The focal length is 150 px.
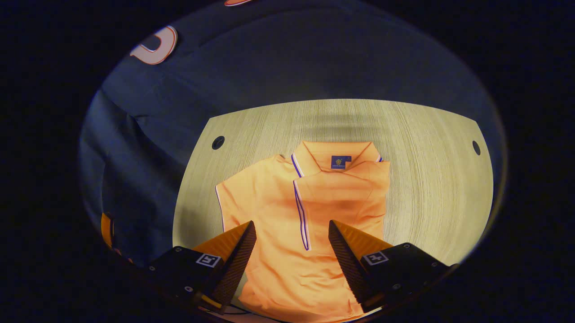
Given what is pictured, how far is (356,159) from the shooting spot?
25.8 centimetres

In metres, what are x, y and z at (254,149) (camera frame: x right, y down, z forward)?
(-0.087, -0.048, 0.359)

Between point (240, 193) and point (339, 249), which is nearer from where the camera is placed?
point (339, 249)

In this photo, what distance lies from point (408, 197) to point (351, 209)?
123 millimetres

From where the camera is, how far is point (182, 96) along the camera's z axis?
33.3 cm

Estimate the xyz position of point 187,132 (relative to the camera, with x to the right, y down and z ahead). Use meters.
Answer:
(-0.473, -0.178, 0.536)

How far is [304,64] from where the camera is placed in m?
0.24

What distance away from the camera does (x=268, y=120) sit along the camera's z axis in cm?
38.9

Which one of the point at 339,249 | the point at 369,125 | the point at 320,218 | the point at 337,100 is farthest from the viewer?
the point at 337,100

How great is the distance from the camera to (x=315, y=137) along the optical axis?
319 mm

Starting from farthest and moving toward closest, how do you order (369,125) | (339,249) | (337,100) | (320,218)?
(337,100) > (369,125) > (320,218) > (339,249)

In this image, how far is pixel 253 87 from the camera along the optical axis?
0.34m

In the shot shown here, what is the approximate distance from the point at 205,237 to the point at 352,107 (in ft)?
1.80

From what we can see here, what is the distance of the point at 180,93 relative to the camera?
317mm

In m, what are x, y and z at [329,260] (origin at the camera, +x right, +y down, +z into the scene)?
(0.070, 0.186, 0.190)

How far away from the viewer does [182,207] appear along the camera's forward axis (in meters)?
0.37

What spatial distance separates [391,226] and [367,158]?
157 mm

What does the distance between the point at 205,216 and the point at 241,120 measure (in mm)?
345

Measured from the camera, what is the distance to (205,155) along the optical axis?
0.42m

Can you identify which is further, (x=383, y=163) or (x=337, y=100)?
(x=337, y=100)

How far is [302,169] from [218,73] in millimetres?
355

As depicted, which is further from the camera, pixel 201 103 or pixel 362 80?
pixel 201 103

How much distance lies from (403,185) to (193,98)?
638 mm
